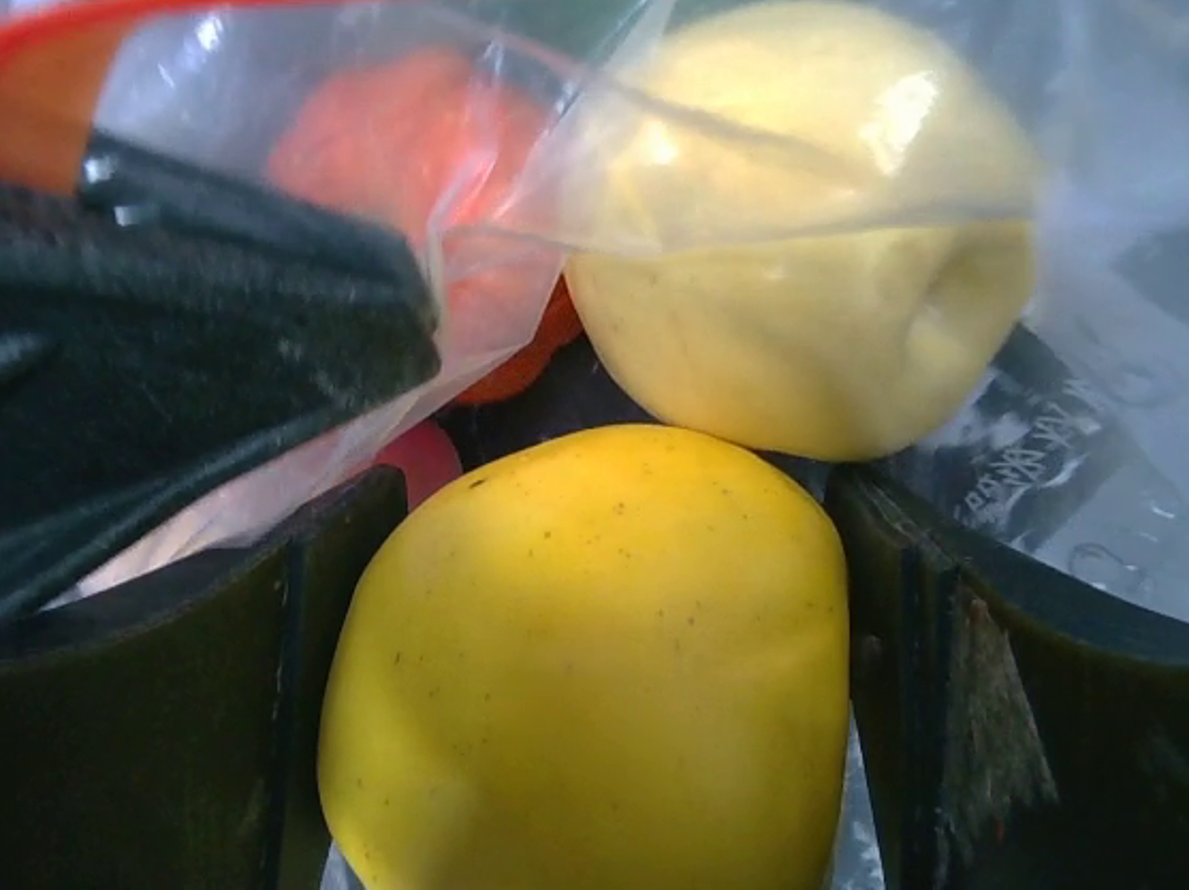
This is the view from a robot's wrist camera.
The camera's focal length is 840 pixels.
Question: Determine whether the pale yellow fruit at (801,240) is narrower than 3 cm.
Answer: No

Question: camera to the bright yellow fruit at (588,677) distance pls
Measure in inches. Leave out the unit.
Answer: 3.6

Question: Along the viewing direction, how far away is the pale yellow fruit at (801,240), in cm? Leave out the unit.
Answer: 11.3

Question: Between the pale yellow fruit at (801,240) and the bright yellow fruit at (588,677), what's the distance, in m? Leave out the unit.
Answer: 0.062

